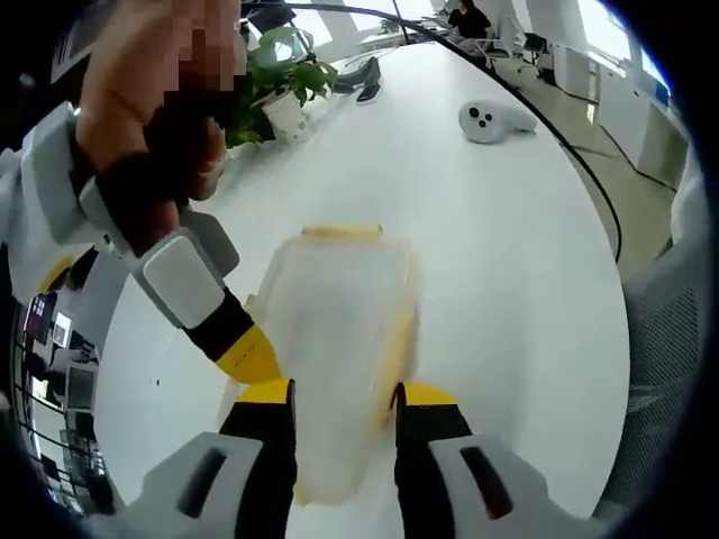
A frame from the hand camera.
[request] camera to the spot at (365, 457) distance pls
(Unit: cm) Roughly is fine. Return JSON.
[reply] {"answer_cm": 14}
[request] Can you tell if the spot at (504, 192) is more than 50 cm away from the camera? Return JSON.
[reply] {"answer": false}
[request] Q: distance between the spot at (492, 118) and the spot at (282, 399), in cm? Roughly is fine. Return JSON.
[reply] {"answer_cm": 37}
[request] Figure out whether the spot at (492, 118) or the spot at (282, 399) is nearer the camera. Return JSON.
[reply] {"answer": "spot at (282, 399)"}
